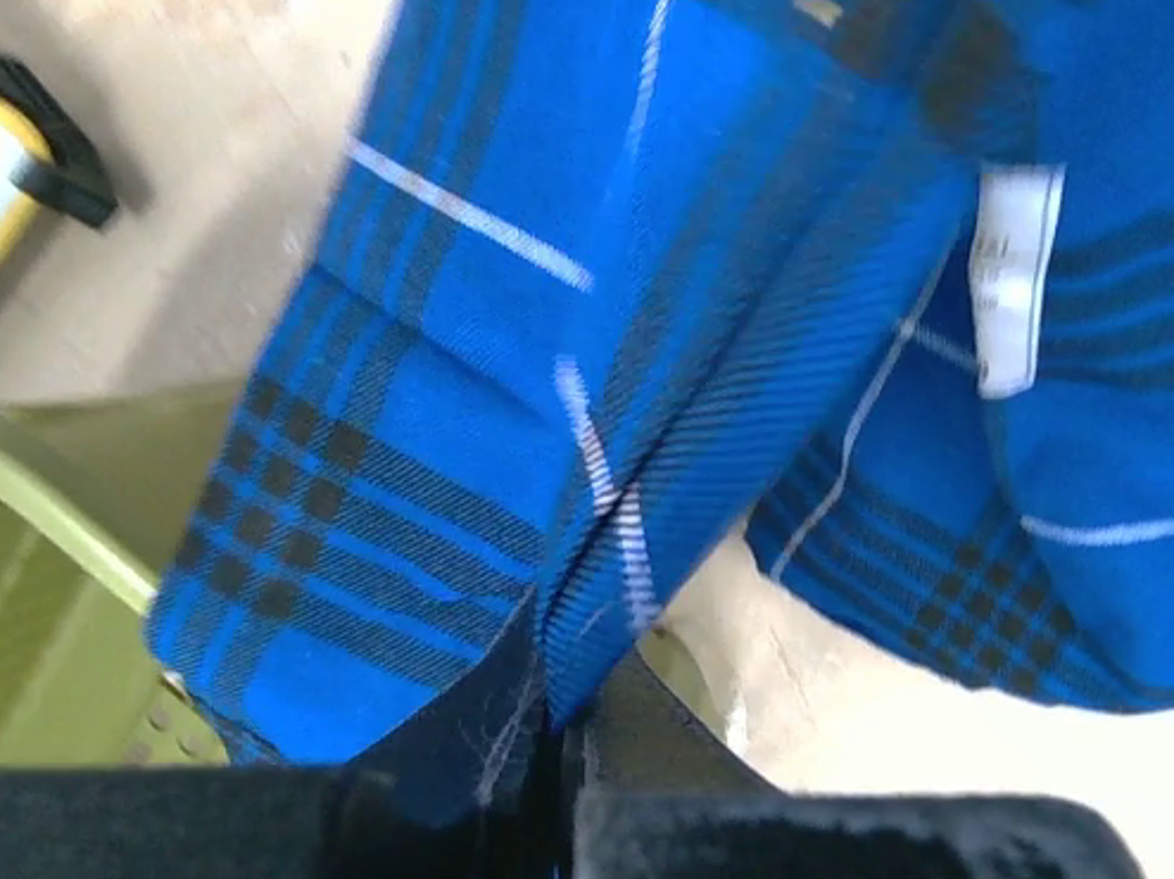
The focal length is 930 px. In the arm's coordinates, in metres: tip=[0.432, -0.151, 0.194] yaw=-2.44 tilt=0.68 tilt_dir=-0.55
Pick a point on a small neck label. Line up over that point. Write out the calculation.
Small neck label: at (1018, 195)
Spot straight below the gripper: (718, 430)
Gap right in the image ≈ 0.069 m
Gap up in the image ≈ 0.066 m
Image right, in the arm's axes = (cos(yaw), sin(yaw)) = (cos(-2.44), sin(-2.44)) = (-0.764, -0.645)
Image up, in the arm's axes = (-sin(yaw), cos(yaw)) = (0.645, -0.764)
Move = gap right * image right + gap up * image up = 0.069 * (-0.764, -0.645) + 0.066 * (0.645, -0.764) = (-0.010, -0.095) m
New position = tip + move = (0.432, -0.151) + (-0.010, -0.095) = (0.422, -0.246) m
Length of the move = sqrt((-0.010)^2 + (-0.095)^2) = 0.096 m
Lined up to begin with (within 0.02 m)? 0.096 >= 0.02, so no
